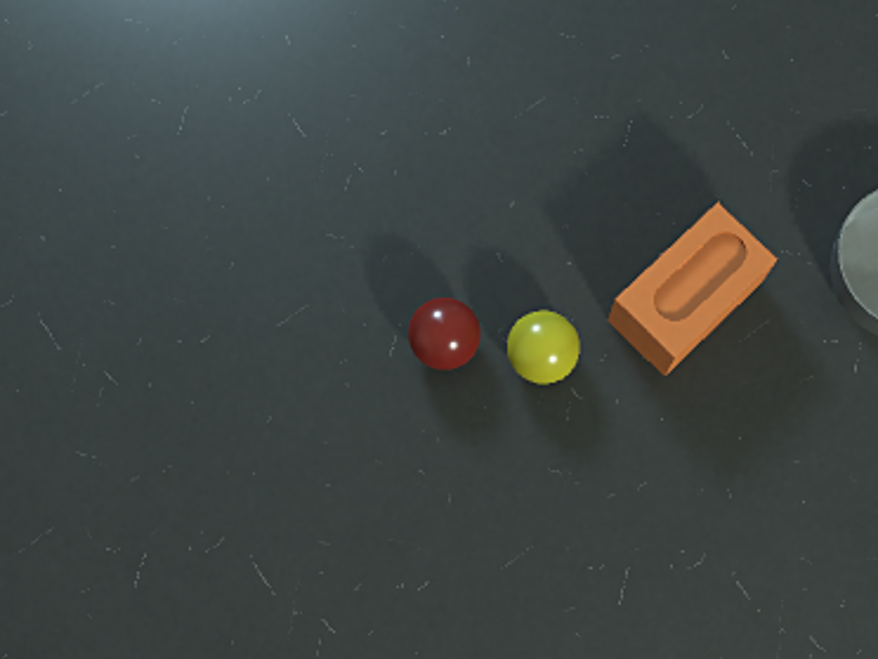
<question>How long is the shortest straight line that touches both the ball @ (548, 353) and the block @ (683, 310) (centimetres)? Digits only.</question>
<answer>2.3</answer>
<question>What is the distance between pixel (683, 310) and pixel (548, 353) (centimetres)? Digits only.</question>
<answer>7.6</answer>
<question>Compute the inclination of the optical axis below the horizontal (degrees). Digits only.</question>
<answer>76</answer>
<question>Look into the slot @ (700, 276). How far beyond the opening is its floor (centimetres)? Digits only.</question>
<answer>0.4</answer>
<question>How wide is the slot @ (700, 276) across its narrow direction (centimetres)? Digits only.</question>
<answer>2.2</answer>
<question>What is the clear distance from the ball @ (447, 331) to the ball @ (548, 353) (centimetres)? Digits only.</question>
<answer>1.5</answer>
